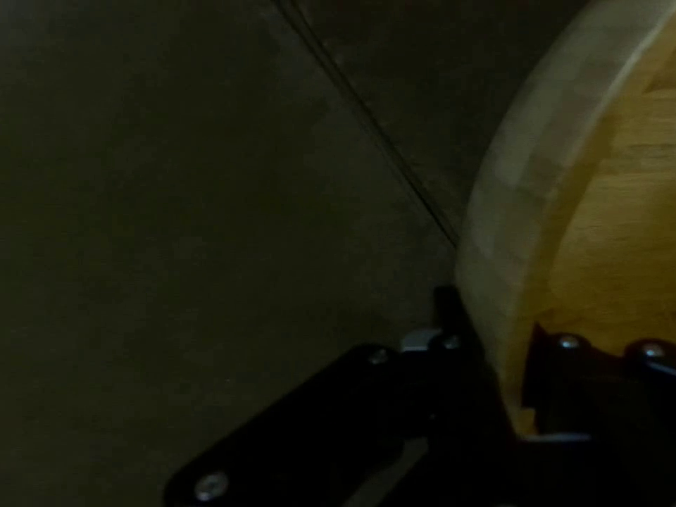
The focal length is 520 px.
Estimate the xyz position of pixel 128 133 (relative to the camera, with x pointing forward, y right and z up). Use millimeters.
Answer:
(299, -115, 66)

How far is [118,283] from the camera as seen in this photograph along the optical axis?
319mm

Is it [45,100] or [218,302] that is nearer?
[45,100]

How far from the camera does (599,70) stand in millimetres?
101

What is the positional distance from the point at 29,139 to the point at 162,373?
6.08 inches

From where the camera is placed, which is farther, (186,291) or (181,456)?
(181,456)

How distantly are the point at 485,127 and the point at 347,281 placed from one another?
137mm

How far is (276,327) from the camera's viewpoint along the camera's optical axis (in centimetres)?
35.0

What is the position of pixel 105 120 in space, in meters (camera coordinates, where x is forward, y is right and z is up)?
(0.295, -0.125, 0.072)

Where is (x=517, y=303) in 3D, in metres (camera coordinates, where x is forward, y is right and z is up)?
(0.116, 0.042, -0.012)

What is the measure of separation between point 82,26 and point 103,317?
0.528 feet

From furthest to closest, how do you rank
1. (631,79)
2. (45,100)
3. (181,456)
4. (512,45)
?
(181,456)
(512,45)
(45,100)
(631,79)

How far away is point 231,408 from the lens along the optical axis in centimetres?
36.0

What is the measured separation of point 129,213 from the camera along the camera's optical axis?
310mm

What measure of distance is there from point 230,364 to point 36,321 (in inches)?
4.47

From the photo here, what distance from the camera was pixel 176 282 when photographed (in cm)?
32.6

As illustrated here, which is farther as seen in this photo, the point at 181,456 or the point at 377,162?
the point at 181,456

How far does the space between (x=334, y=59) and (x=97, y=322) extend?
210 mm

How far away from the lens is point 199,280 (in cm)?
32.9

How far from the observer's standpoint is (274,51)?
0.298 meters

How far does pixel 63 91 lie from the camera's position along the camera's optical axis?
28.8 cm

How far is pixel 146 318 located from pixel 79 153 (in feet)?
0.337

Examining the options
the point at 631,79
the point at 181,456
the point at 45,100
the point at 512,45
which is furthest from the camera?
the point at 181,456
